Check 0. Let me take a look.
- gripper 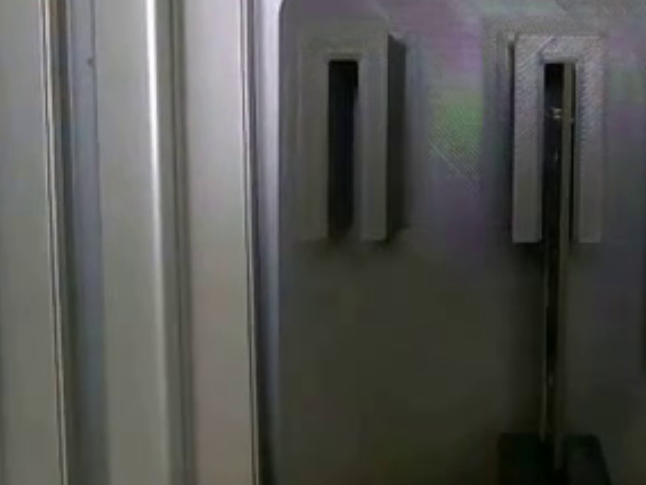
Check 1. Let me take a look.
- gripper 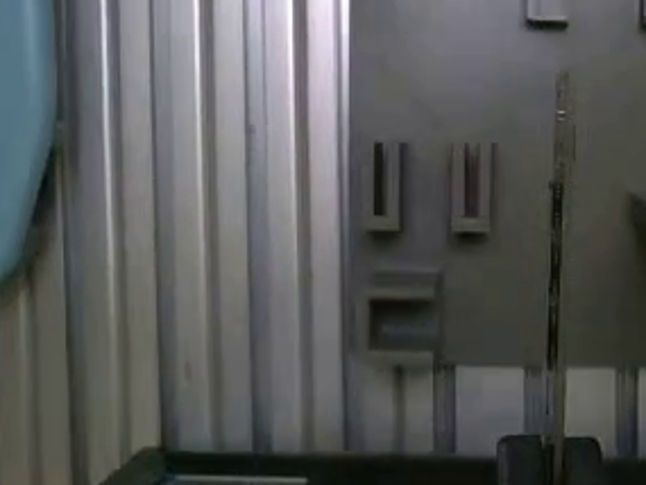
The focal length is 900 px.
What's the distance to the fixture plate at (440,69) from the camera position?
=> Approx. 14.3 inches
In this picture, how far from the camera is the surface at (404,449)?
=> Approx. 15.5 inches
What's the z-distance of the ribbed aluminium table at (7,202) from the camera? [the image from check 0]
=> Approx. 7.7 inches
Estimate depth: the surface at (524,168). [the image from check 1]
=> Approx. 14.3 inches
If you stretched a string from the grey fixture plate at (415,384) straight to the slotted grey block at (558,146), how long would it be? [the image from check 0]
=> Approx. 2.2 inches
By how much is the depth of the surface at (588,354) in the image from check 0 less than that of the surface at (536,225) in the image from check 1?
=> 7.7 inches
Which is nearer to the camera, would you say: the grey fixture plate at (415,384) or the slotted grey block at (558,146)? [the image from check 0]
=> The slotted grey block
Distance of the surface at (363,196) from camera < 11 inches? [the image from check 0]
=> Yes
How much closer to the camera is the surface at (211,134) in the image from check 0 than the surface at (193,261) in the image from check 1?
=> 8.4 inches
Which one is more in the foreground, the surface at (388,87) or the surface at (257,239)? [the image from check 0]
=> The surface at (388,87)
